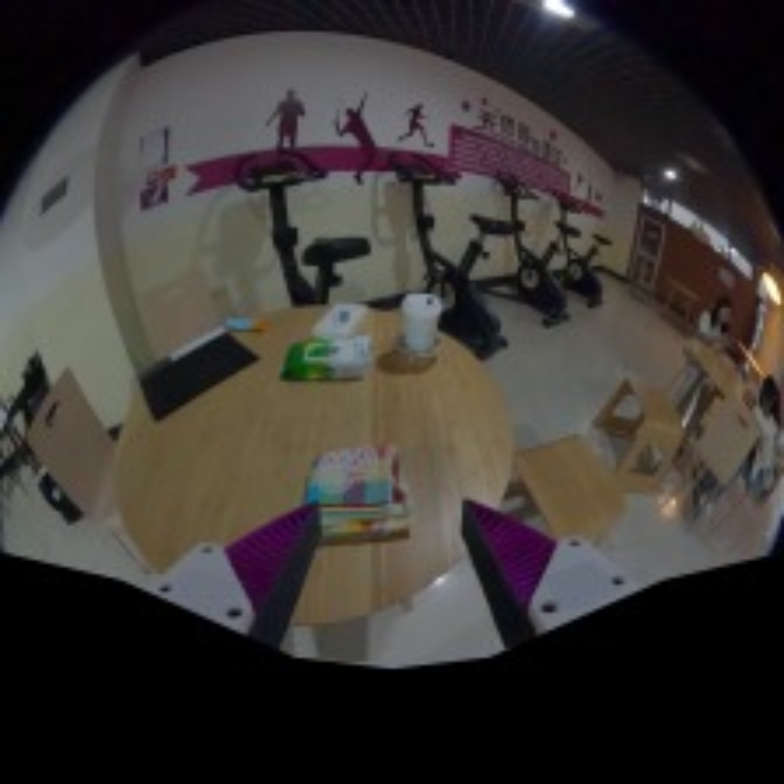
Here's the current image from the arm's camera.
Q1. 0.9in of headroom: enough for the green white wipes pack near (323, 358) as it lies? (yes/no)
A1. no

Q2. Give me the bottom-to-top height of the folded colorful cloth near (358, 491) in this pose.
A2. around 2.8in

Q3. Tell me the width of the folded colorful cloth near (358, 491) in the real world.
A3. around 5.7in

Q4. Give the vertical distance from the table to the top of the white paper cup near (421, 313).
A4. around 6.0in

